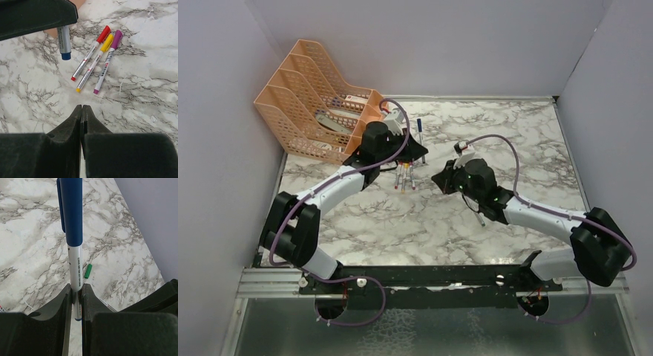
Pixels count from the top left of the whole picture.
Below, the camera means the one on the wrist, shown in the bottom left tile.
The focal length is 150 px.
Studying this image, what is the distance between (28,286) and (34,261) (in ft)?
0.182

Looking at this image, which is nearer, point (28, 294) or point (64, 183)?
point (64, 183)

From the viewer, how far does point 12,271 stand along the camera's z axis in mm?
279

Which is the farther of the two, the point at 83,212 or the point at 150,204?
the point at 150,204

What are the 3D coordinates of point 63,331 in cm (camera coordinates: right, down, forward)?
(-1.4, 3.5, 7.7)

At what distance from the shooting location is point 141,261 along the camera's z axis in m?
0.602

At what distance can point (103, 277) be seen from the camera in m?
0.437

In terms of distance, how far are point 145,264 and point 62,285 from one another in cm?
41.1

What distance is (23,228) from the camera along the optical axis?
0.316 m

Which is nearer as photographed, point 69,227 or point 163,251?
point 69,227

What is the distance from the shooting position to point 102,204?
529mm

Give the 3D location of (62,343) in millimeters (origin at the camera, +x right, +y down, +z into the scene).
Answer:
(-14, 40, 74)

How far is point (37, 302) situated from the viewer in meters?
0.294

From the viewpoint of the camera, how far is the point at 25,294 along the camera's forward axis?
28.5cm

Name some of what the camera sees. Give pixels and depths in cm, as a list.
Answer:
- loose green cap (88, 270): 39.4 cm
- blue cap (71, 211): 8.1 cm

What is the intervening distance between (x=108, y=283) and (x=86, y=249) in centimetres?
12.3

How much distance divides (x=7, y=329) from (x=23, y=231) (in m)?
0.324

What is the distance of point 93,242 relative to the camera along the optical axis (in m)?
0.449
